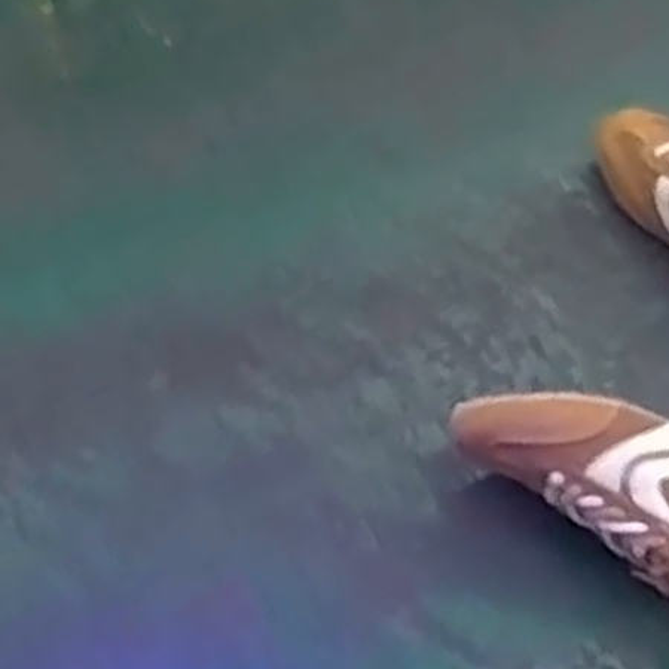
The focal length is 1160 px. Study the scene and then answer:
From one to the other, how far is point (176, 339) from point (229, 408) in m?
0.069

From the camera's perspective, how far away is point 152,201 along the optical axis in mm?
883

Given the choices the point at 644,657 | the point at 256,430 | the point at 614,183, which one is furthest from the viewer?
the point at 614,183

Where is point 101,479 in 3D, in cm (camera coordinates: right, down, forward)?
(-14.6, 9.0, 73.9)

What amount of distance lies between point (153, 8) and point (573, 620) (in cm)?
66.6

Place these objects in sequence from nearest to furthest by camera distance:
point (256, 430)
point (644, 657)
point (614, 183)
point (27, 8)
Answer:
point (644, 657) → point (256, 430) → point (614, 183) → point (27, 8)

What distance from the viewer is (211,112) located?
3.111ft

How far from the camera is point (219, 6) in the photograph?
3.447 ft

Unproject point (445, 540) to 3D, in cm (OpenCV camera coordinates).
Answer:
(6.6, 12.2, 71.4)

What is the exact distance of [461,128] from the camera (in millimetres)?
943

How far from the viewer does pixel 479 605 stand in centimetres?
68.8

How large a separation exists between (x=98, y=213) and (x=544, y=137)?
1.193 feet

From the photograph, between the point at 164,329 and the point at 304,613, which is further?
the point at 164,329

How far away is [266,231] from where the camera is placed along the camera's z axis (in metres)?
0.875

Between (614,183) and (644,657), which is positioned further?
(614,183)

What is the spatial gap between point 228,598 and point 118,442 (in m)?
0.129

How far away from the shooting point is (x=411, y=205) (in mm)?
899

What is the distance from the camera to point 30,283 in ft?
2.751

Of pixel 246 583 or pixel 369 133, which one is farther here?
pixel 369 133

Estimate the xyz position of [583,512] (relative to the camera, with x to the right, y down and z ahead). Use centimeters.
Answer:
(14.2, 10.0, 68.3)

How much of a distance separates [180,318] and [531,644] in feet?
1.050

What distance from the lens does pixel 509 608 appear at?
2.257ft

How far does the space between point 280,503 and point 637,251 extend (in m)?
0.341
